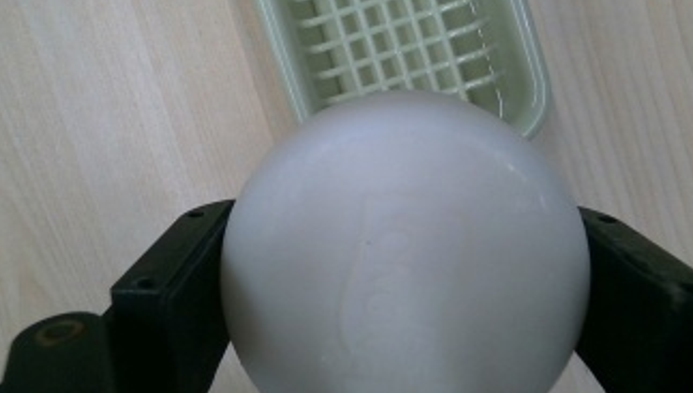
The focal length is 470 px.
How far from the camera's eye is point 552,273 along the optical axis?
7.3 cm

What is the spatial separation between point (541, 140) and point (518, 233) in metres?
0.132

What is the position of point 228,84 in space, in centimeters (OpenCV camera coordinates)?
(-4.7, -4.5, 18.6)

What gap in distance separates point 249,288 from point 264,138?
119mm

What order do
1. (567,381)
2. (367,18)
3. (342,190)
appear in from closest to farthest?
(342,190)
(367,18)
(567,381)

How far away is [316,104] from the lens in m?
0.158

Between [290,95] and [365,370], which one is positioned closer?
[365,370]

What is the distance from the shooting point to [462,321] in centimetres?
7.1

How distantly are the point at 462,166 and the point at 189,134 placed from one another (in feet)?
0.470

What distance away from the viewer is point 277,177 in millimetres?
73

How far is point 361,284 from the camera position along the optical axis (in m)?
0.071

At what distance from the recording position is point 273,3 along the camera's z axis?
146mm

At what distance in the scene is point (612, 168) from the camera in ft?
0.623

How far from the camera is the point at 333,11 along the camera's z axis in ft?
0.553

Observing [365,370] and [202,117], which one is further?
[202,117]

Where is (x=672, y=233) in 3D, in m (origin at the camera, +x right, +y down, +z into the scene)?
(0.135, 0.015, 0.192)

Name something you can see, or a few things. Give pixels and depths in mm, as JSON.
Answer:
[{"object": "green tray", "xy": [524, 99], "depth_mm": 154}, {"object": "white ball", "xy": [404, 269], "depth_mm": 71}]

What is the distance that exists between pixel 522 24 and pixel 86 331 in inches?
5.87
